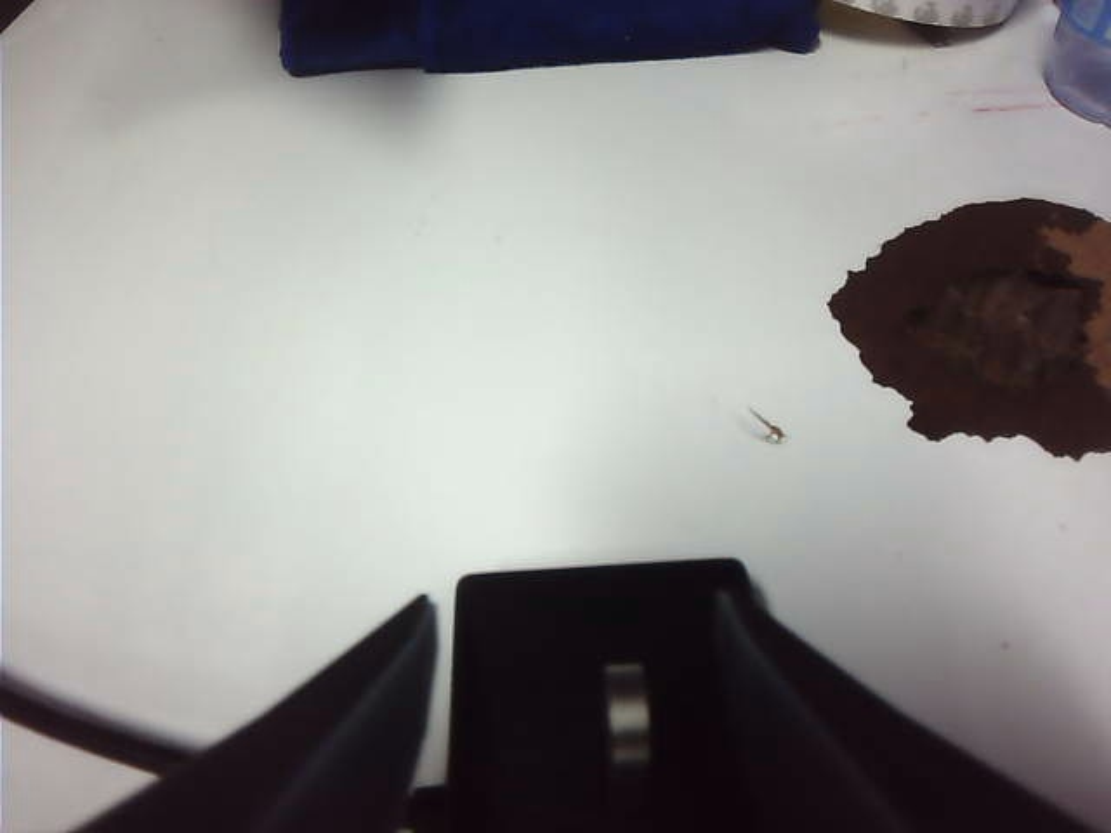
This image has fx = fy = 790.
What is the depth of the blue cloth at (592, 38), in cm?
28.3
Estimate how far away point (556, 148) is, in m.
0.243
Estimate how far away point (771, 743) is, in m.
0.088
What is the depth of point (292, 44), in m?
0.285
